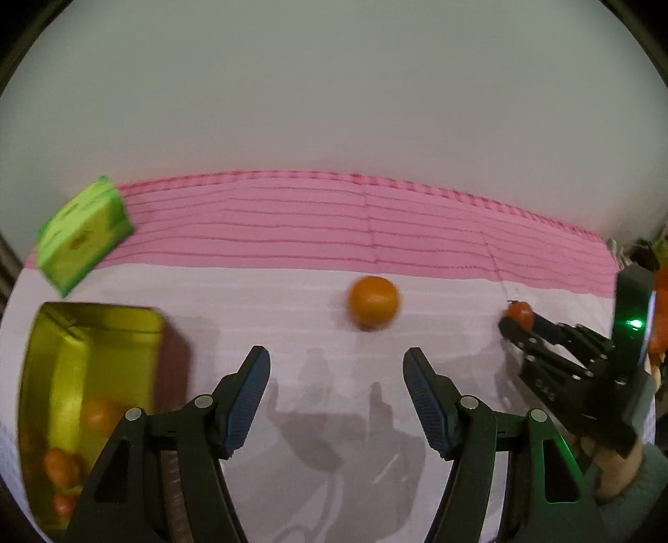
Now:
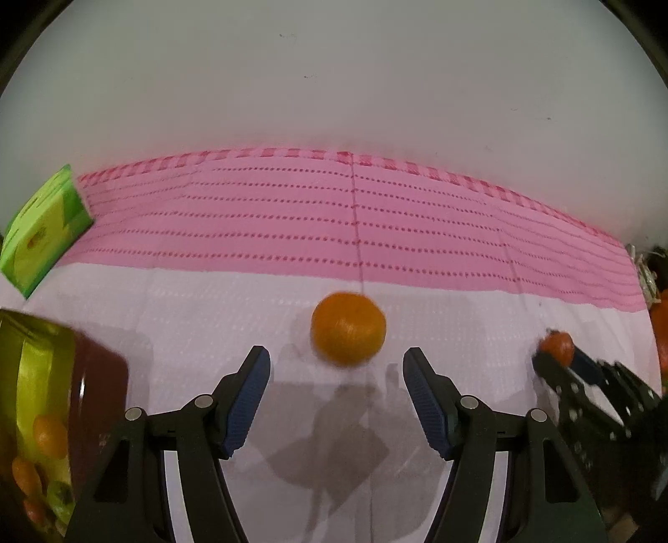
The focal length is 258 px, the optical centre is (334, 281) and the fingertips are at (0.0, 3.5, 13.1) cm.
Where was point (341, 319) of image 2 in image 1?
[372, 292]
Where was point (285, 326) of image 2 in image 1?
[325, 304]
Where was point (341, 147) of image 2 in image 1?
[351, 169]
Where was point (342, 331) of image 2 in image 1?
[373, 300]
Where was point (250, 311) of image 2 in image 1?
[296, 296]
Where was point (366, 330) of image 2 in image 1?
[389, 300]
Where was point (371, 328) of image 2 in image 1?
[392, 300]
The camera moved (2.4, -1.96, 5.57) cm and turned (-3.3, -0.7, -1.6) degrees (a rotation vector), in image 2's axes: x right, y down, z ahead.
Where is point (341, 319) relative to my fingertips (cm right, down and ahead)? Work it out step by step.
Same point in image 1: (372, 292)
Lens distortion: small
Corrected for the turn = (372, 292) rotated by (3.3, 0.7, 1.6) degrees = (375, 278)
Parallax in y = 278 - 319 = -41 px
Pixels from centre = 278 - 281 = -3 px
Depth = (focal length · move down - pixels from centre · move ahead) / parallax = (258 · (-1.96) - (-3) · 5.57) / (-41) = (-505.68 - (-16.71)) / (-41) = -488.97 / (-41) = 11.9 cm
Right of the camera = (x - centre x) · depth / focal length = (341 - 334) · 11.9 / 258 = 0.3 cm
Down from the camera = (y - centre y) · depth / focal length = (319 - 281) · 11.9 / 258 = 1.8 cm
Offset = (right, down, depth) - fingertips = (0.3, 1.8, 11.9) - (0.0, 3.5, 13.1) = (0.3, -1.7, -1.2) cm
Would closing now pinch that exact spot? no
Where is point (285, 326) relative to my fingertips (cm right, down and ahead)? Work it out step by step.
Same point in image 1: (325, 304)
Lens distortion: small
Corrected for the turn = (325, 304) rotated by (3.3, 0.7, 1.6) degrees = (328, 289)
Parallax in x = 328 - 285 = 43 px
Pixels from centre = 328 - 334 = -6 px
Depth = (focal length · move right - pixels from centre · move ahead) / parallax = (258 · 2.4 - (-6) · 5.57) / 43 = (619.2 - (-33.42)) / 43 = 652.62 / 43 = 15.2 cm
Right of the camera = (x - centre x) · depth / focal length = (285 - 334) · 15.2 / 258 = -2.9 cm
Down from the camera = (y - centre y) · depth / focal length = (326 - 281) · 15.2 / 258 = 2.7 cm
Offset = (right, down, depth) - fingertips = (-2.9, 2.7, 15.2) - (0.0, 3.5, 13.1) = (-2.9, -0.8, 2.1) cm
Would closing now pinch that exact spot? no
